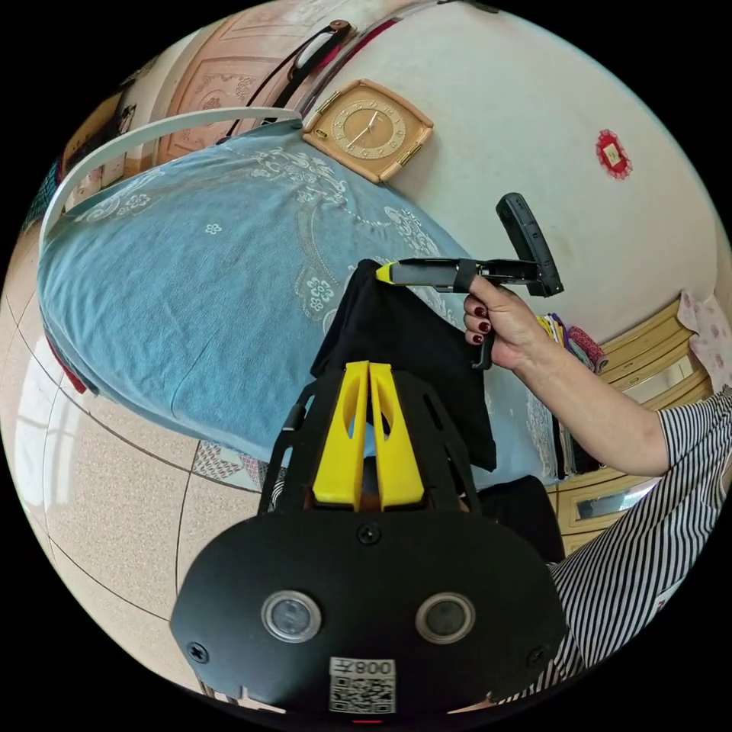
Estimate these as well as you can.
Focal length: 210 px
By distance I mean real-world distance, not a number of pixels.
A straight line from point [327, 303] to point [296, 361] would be 97 mm long.
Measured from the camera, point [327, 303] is 266 mm away.
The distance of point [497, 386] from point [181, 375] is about 633 mm.
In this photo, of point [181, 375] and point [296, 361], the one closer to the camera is point [181, 375].
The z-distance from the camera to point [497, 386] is 519 mm.
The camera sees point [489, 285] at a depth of 182 mm.
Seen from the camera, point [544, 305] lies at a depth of 1063 mm.
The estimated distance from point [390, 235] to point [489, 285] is 396 mm.
